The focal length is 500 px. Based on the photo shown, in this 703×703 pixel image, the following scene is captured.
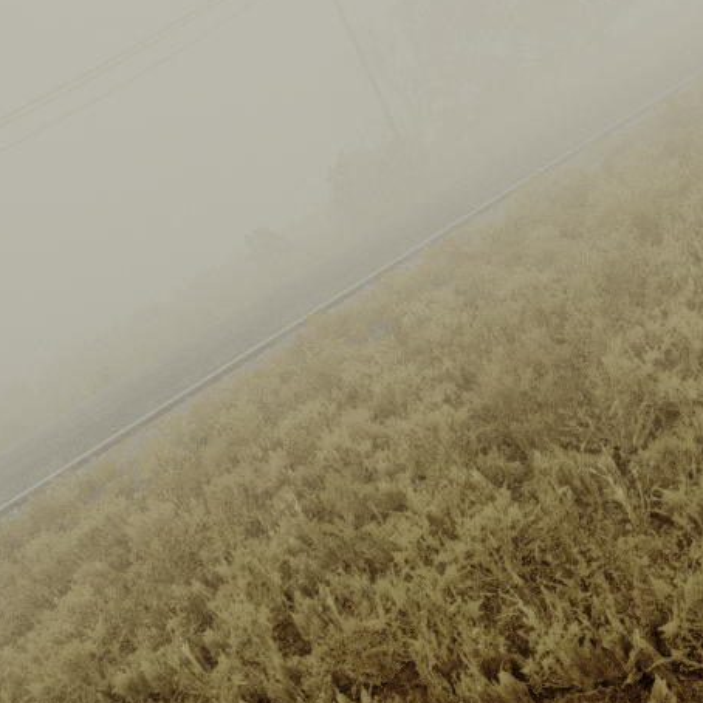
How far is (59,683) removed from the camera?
338cm

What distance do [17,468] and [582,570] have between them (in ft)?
43.0

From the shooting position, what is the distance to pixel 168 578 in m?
4.44

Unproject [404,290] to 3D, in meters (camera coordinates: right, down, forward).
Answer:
(0.92, -1.07, 9.21)

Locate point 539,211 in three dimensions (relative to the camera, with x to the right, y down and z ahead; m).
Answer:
(3.35, -2.50, 9.59)

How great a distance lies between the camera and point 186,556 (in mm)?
4580

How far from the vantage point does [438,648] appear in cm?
282

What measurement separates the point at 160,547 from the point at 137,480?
11.2 ft

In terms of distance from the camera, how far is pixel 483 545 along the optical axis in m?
3.21

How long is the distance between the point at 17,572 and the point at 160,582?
295 cm

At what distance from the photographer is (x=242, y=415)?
6748 millimetres

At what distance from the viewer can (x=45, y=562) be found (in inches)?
213

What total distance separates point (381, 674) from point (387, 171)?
25.4m

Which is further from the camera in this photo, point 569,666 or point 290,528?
point 290,528

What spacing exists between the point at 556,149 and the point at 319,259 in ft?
30.3

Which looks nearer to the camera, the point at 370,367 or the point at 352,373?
the point at 352,373

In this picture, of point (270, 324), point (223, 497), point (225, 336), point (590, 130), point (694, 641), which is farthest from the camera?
point (590, 130)

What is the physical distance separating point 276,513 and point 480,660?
98.1 inches

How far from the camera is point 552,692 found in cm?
252

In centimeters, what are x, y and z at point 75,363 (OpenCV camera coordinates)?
(-1653, 72, 2810)

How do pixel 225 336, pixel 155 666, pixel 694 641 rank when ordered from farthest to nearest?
1. pixel 225 336
2. pixel 155 666
3. pixel 694 641

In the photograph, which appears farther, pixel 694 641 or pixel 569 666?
pixel 569 666
